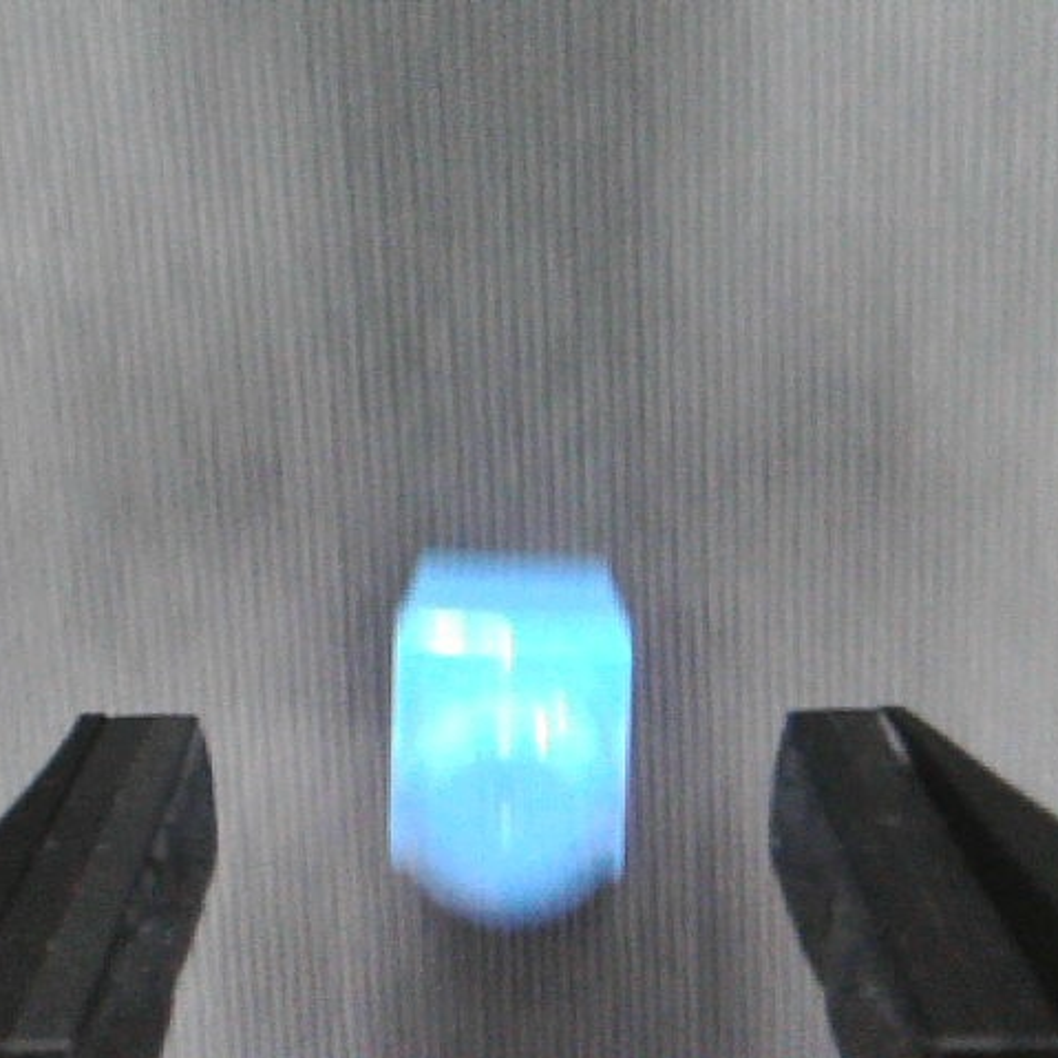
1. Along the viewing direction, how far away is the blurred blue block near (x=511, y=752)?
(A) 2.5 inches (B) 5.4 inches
B
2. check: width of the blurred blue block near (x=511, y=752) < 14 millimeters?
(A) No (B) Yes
A
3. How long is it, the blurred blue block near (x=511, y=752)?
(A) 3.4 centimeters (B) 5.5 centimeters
B
